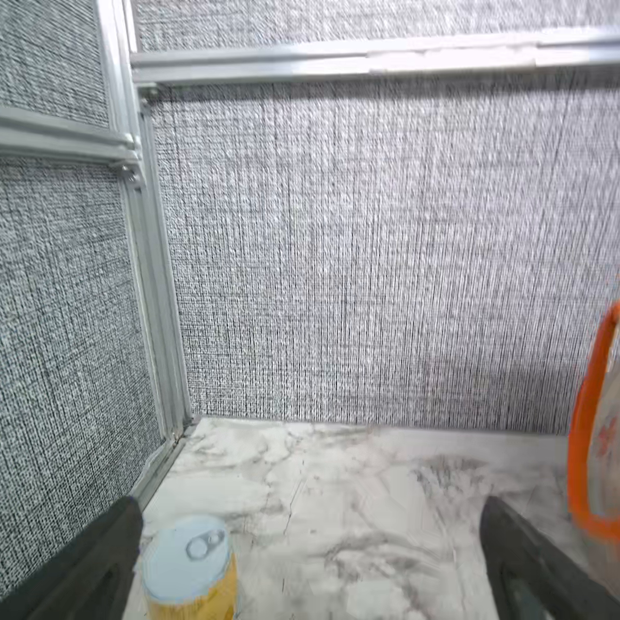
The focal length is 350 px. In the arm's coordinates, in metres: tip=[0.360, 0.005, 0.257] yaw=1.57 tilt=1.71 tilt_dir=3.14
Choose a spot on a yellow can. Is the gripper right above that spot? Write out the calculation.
Yellow can: pixel (189, 558)
Spot straight below the gripper: below the picture
Error right in the picture: about -0.092 m
Error up in the picture: about 0.133 m
Picture right, in the arm's axes = (cos(yaw), sin(yaw)) = (cos(1.57), sin(1.57)) = (0.001, 1.000)
Picture up, in the arm's axes = (-sin(yaw), cos(yaw)) = (-1.000, 0.001)
Move = error right * picture right + error up * picture up = -0.092 * (0.001, 1.000) + 0.133 * (-1.000, 0.001) = (-0.133, -0.092) m
Goal = tip + move = (0.360, 0.005) + (-0.133, -0.092) = (0.227, -0.087) m
Length of the move = sqrt((-0.133)^2 + (-0.092)^2) = 0.162 m
Lined up (within 0.02 m)? 0.162 >= 0.02, so no
